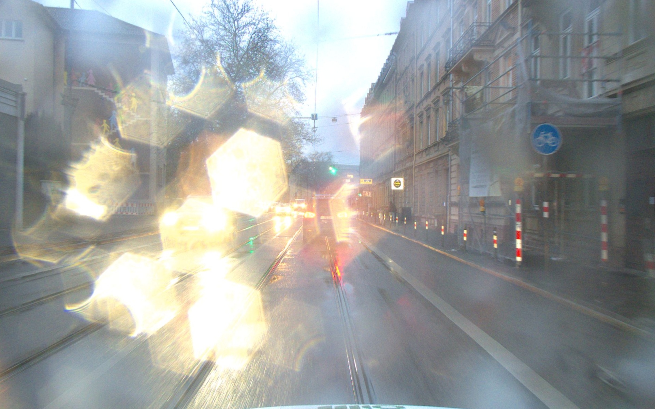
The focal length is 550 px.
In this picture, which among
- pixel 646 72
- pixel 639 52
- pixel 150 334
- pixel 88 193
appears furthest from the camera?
pixel 88 193

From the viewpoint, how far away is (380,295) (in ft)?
30.4

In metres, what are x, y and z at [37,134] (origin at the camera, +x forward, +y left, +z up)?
(28.38, 15.24, 3.28)

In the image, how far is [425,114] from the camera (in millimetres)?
37137

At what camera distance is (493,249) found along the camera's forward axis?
13.4 meters

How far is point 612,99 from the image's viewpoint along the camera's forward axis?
501 inches

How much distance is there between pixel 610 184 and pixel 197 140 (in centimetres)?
3048

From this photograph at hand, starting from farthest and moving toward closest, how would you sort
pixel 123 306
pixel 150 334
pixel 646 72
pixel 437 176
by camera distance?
1. pixel 437 176
2. pixel 646 72
3. pixel 123 306
4. pixel 150 334

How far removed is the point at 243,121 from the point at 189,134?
916cm

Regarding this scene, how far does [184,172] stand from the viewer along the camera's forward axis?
7972cm

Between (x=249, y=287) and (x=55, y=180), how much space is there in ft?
77.2

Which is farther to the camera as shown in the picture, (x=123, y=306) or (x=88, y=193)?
(x=88, y=193)

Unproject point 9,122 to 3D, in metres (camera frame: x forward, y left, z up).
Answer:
(22.99, 13.48, 3.13)

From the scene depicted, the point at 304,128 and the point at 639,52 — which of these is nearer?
the point at 639,52

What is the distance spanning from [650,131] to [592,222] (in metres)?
2.34

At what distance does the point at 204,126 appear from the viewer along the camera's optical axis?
3849 cm

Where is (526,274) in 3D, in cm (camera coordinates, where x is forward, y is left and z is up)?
(1304, -459, -166)

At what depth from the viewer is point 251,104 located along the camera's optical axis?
41.4m

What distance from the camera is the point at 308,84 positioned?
91.8ft

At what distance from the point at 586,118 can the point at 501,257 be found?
3593 mm

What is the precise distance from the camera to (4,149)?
2263 cm

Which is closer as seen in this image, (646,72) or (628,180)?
(646,72)

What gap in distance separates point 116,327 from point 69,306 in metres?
1.67
